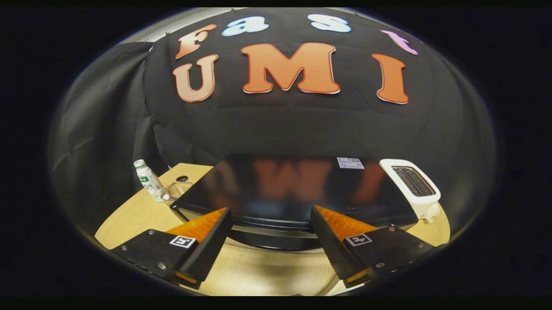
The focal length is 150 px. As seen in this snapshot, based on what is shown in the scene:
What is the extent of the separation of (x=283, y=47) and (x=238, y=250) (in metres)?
0.698

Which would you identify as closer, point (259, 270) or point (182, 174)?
point (259, 270)

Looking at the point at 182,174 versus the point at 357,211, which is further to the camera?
the point at 182,174

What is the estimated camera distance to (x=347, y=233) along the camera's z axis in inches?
3.42

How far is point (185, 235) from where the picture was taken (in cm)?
8.1

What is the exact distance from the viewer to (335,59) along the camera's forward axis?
0.399 metres

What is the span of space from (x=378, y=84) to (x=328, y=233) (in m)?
0.578

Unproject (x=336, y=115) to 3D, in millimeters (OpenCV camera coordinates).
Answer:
(223, -165, 519)

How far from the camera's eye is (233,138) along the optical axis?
64.9 cm

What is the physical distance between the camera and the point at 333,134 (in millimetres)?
553

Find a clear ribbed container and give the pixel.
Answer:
(177, 189)

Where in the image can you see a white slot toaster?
(411, 186)

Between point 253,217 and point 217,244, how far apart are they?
87 mm

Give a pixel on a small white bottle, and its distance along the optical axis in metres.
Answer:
[148, 179], 0.385 metres

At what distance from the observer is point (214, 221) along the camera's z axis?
113mm

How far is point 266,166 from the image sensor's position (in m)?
0.318

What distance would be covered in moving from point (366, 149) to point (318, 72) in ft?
1.239

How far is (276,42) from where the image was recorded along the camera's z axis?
1.309 ft

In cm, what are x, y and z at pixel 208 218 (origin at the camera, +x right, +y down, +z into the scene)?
(-5.9, 6.4, 11.6)

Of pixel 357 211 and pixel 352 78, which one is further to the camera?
pixel 352 78

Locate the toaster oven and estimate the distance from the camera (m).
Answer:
[291, 194], 0.224 m
